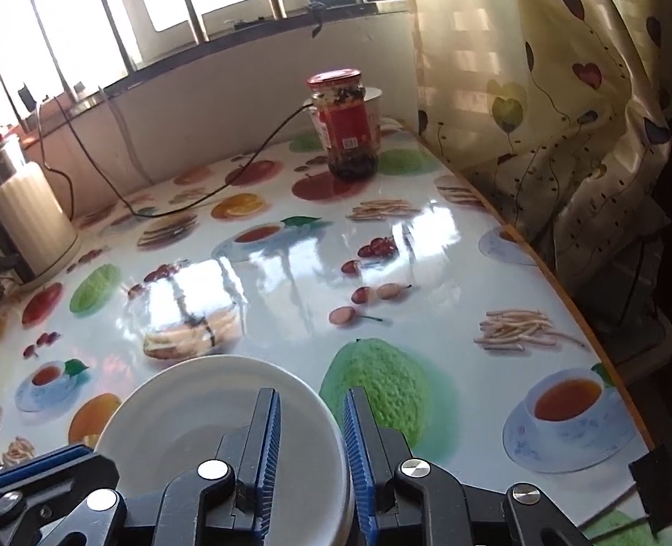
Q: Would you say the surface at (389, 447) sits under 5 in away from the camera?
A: yes
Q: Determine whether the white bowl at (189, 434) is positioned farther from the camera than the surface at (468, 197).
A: no
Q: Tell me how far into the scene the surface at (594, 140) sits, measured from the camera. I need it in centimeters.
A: 41.5
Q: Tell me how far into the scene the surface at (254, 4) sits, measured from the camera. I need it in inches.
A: 20.7
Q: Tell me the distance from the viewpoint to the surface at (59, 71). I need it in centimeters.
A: 46.7
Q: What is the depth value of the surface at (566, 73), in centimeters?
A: 41.5
